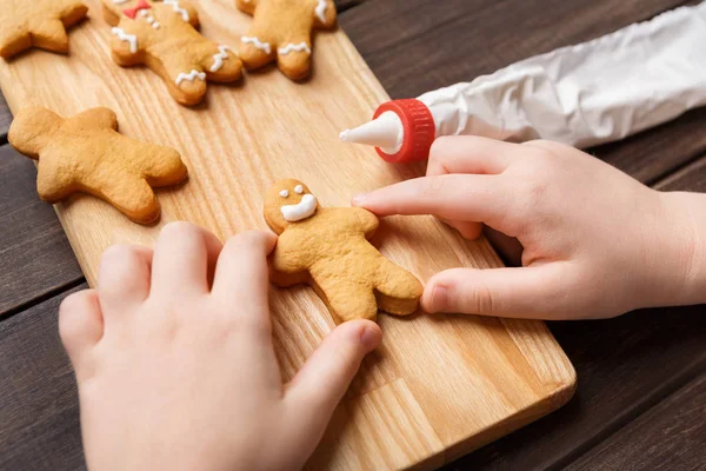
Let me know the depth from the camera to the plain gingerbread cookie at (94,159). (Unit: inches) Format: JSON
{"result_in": 15.2}
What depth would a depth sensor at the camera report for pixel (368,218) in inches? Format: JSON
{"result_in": 15.1}
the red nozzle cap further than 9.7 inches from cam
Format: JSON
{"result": true}
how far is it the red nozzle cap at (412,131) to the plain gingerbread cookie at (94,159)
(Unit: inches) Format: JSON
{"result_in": 4.8}
